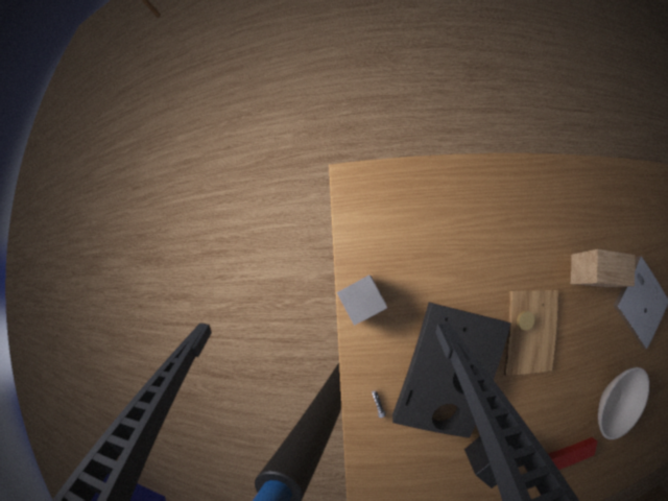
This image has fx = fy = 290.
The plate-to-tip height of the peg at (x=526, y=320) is 1 cm.
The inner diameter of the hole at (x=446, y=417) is 4 cm.
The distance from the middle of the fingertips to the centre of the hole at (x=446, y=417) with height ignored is 21 cm.
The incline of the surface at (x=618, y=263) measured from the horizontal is 0°.
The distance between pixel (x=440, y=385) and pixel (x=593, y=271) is 28 cm.
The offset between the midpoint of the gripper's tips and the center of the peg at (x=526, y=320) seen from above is 24 cm.
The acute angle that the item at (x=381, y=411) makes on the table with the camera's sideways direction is 72°.
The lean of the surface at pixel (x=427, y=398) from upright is 90°.
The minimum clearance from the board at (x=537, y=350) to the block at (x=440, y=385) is 1 cm.
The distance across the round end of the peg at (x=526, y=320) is 3 cm.
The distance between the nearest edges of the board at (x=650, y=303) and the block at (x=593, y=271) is 3 cm.
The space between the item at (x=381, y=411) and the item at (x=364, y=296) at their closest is 11 cm.
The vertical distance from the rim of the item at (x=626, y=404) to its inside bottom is 5 cm.
